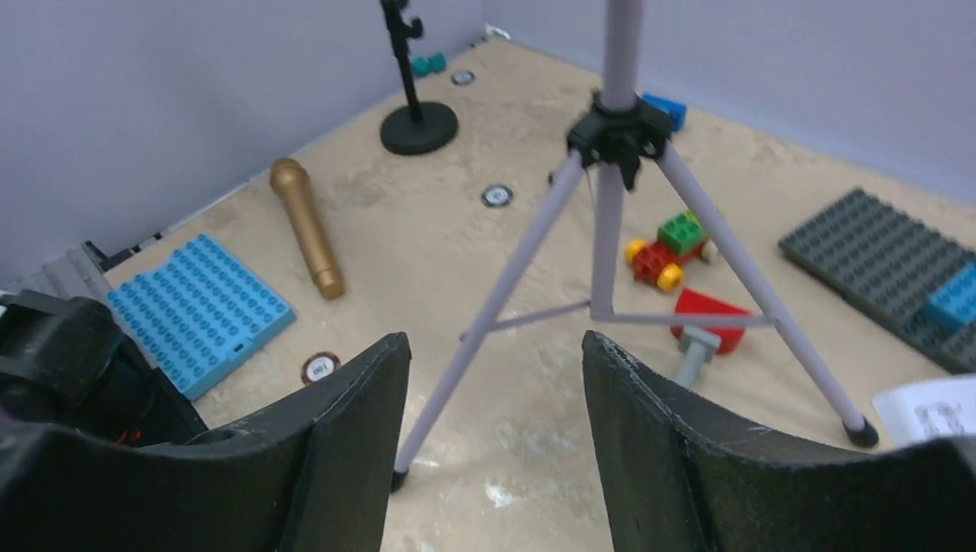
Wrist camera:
**Am I to the right of the coloured brick car seen at (x=655, y=259), meaning I should slide left?**
Nope

**The coloured brick car seen at (x=655, y=259): how far in front of the fingers, along the direction the hand points (inches)? Reply in plain English.**
The fingertips would draw level with the coloured brick car seen at (x=655, y=259) after a forward move of 10.9 inches.

